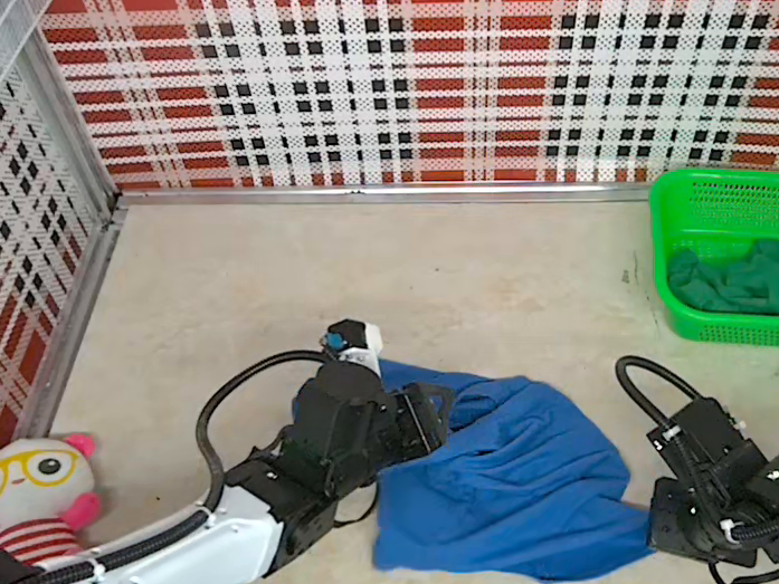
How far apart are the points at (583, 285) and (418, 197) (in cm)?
34.8
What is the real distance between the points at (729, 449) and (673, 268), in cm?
45.3
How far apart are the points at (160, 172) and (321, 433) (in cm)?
74.8
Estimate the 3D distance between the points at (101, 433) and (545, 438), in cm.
54.1
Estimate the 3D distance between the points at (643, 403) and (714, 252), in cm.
51.3
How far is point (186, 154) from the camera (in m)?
1.24
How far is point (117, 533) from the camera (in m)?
0.91
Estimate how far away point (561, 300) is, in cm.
112.3
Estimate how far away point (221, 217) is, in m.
1.22
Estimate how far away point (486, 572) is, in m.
0.86
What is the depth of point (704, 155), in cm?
125.3
